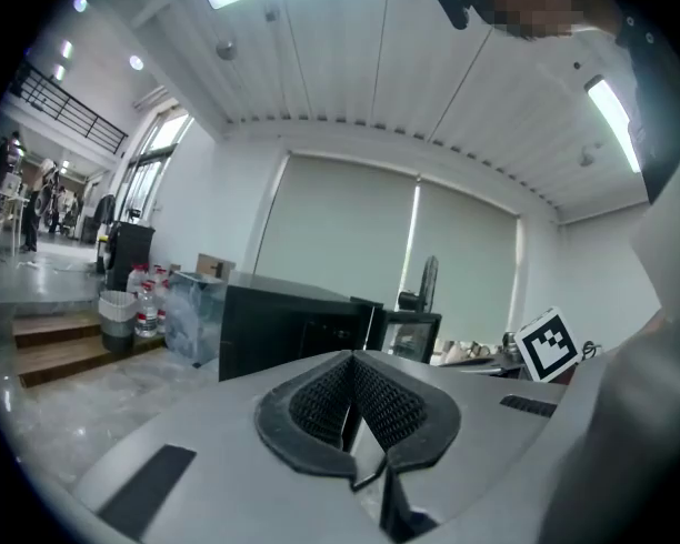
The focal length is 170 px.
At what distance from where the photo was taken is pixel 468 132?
3.871 feet

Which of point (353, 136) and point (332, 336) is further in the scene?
point (353, 136)

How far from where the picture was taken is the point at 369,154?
1756 mm

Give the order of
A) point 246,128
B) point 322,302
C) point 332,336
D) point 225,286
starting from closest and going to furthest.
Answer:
point 322,302 < point 332,336 < point 225,286 < point 246,128

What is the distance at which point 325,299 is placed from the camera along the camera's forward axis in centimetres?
43.0

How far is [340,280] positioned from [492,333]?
87.21 inches

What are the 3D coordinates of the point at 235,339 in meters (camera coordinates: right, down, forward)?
(-0.207, 0.133, 0.291)

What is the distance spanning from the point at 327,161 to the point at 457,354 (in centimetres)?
283.9

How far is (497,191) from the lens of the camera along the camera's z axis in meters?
1.554

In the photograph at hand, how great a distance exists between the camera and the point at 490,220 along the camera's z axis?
5.742 ft

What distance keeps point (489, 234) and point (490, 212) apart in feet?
1.100

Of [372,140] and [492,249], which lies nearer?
[372,140]

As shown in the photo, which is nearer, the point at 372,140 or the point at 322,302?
the point at 322,302

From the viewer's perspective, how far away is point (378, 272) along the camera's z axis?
1.842 m

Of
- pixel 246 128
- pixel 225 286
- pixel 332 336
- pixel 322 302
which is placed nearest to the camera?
pixel 322 302

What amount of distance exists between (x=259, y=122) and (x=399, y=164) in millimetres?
1962

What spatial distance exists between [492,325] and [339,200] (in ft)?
8.608

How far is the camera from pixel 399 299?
49.32 inches

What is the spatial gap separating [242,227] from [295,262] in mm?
732

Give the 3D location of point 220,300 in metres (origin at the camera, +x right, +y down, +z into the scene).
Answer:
(-1.165, 0.281, 1.448)

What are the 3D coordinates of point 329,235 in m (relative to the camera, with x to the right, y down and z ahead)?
(-0.122, -0.412, 1.881)

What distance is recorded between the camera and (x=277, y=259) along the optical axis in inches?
75.59

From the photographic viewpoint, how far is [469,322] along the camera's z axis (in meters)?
1.756
